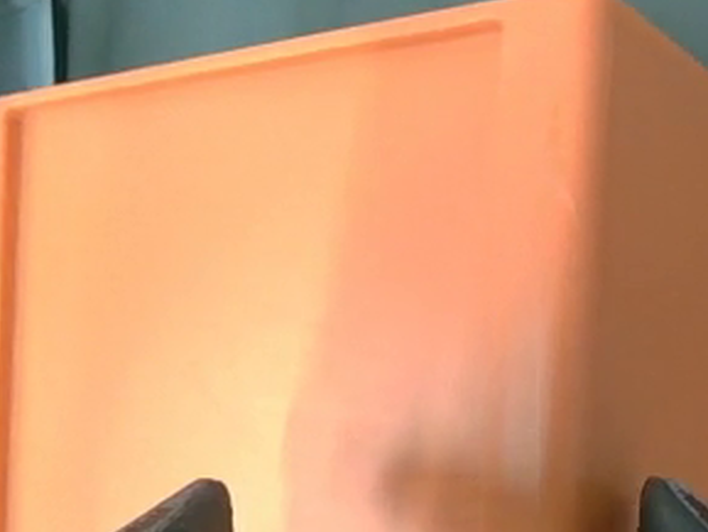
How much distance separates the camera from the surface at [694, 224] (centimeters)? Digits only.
16.7

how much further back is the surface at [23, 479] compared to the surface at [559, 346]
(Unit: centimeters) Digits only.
8.3

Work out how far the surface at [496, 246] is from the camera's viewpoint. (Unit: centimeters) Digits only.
15.0

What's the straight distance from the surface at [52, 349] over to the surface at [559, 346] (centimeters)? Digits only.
12.7

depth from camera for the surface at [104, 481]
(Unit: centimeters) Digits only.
20.5

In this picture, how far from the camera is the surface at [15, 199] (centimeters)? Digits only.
23.3

